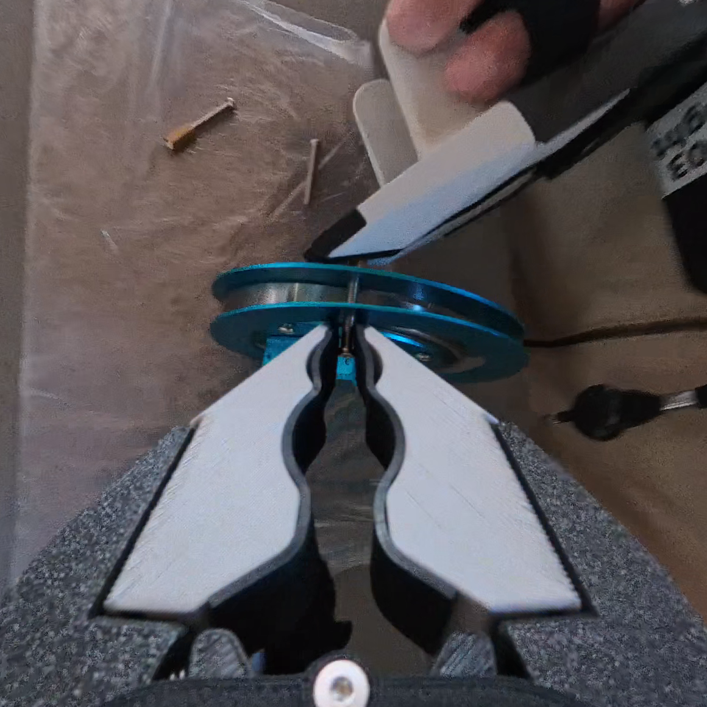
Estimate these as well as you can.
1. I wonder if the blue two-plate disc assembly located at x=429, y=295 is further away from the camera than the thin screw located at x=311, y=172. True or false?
false
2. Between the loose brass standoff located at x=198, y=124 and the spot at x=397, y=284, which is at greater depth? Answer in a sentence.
Of the loose brass standoff located at x=198, y=124 and the spot at x=397, y=284, the more remote from the camera is the loose brass standoff located at x=198, y=124.
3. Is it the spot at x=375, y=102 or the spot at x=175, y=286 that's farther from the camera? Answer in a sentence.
Comparing the spot at x=375, y=102 with the spot at x=175, y=286, the object at greater depth is the spot at x=175, y=286.
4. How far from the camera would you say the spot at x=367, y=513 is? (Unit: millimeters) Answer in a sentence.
The distance between the camera and the spot at x=367, y=513 comes out to 242 millimeters.
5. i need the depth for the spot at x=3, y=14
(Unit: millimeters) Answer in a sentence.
The distance between the lens and the spot at x=3, y=14 is 236 millimeters.
